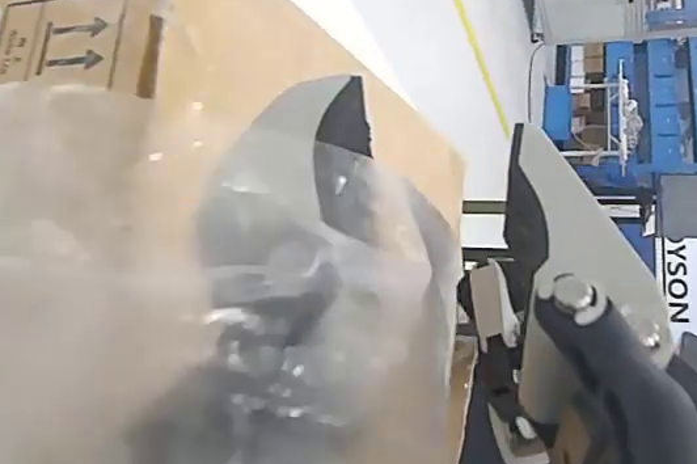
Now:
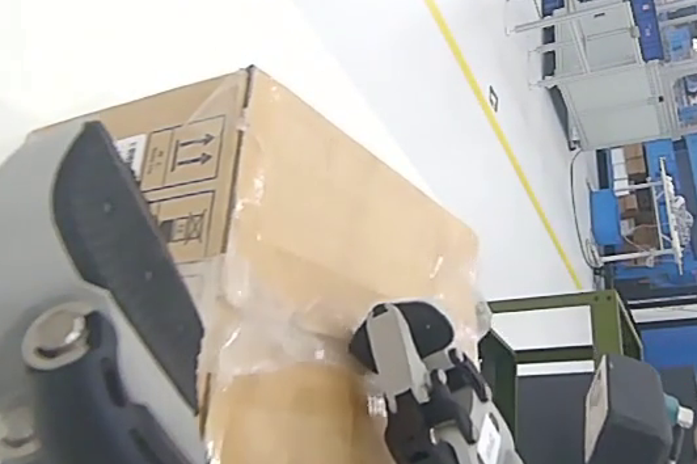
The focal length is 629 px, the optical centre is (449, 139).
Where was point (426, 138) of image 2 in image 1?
[385, 16]
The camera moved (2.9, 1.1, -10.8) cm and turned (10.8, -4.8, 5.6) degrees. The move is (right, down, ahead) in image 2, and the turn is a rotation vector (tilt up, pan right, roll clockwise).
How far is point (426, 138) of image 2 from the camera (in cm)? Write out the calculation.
Match in image 1: (385, 16)
Lens distortion: small
Without the rotation = (385, 16) rotated by (-10.8, 4.8, -5.6) degrees = (433, 140)
Disparity in x = 433 - 426 = 7 px, too small to triangulate
Estimated depth ≈ 254.9 cm
